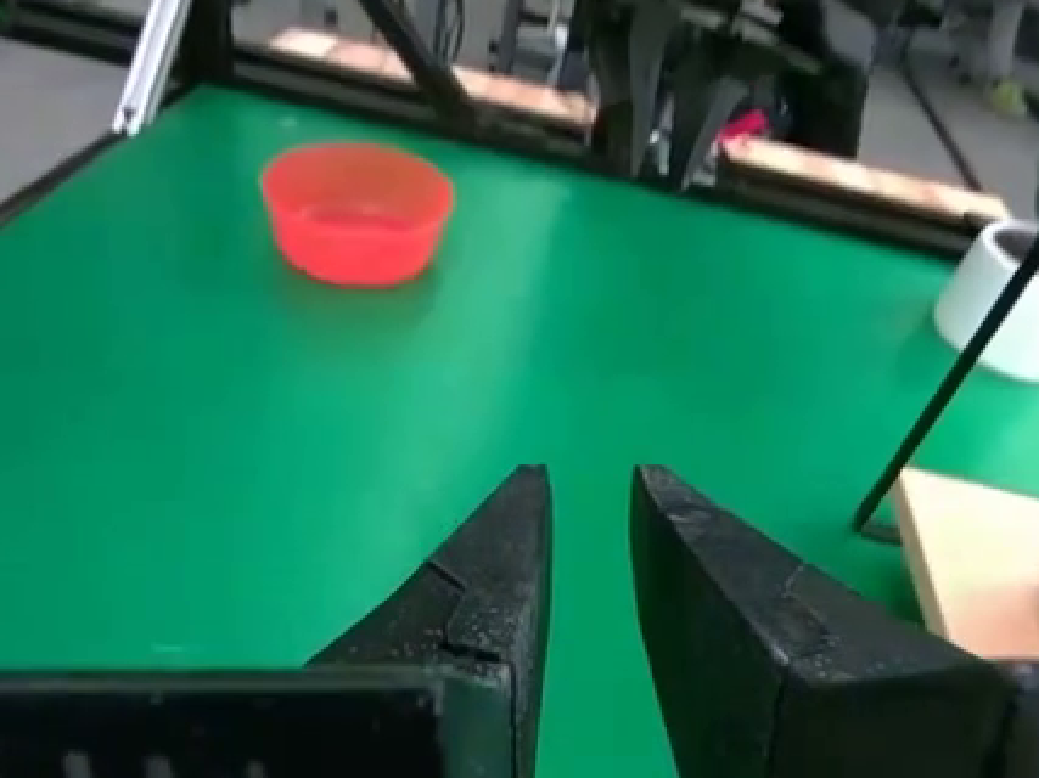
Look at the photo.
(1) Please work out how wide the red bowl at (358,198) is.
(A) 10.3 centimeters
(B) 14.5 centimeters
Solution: (A)
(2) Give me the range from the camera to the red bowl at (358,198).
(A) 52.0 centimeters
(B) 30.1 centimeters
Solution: (A)
